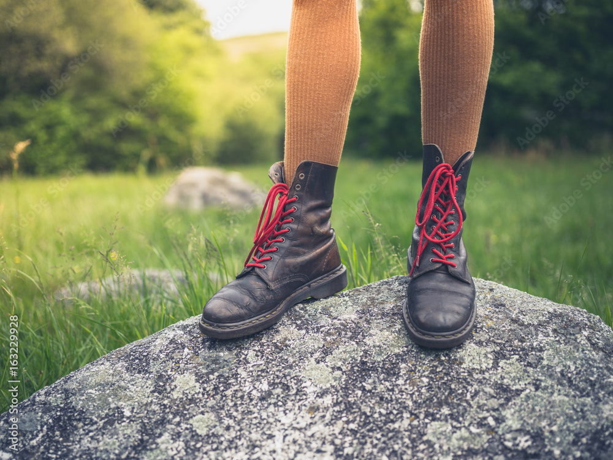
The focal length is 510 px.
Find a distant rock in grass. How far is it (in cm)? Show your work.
Pixel: (213, 190)
Endpoints: (170, 189), (265, 194)
Apparent size = √((265 − 170)² + (194 − 189)²) = 95 px
Actual size ≈ 59.9 cm
Depth = focal length × actual size ÷ apparent size = 510 × 59.9 ÷ 95 = 321.6 cm
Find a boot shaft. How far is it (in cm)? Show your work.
Pixel: (304, 226)
Endpoints: (295, 279), (316, 162)
Apparent size = √((316 − 295)² + (279 − 162)²) = 119 px
Actual size ≈ 19.1 cm
Depth = focal length × actual size ÷ apparent size = 510 × 19.1 ÷ 119 = 81.9 cm
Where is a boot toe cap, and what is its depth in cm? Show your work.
Pixel: (440, 303)
Endpoints: (407, 299), (474, 308)
Apparent size = √((474 − 407)² + (308 − 299)²) = 68 px
Actual size ≈ 9.7 cm
Depth = focal length × actual size ÷ apparent size = 510 × 9.7 ÷ 68 = 72.8 cm
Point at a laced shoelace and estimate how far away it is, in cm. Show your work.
Pixel: (444, 208)
Endpoints: (432, 261), (444, 163)
Apparent size = √((444 − 432)² + (261 − 163)²) = 99 px
Actual size ≈ 15.5 cm
Depth = focal length × actual size ÷ apparent size = 510 × 15.5 ÷ 99 = 79.8 cm
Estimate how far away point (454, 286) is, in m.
0.776
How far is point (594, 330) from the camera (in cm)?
75.1
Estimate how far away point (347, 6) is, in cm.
81.4
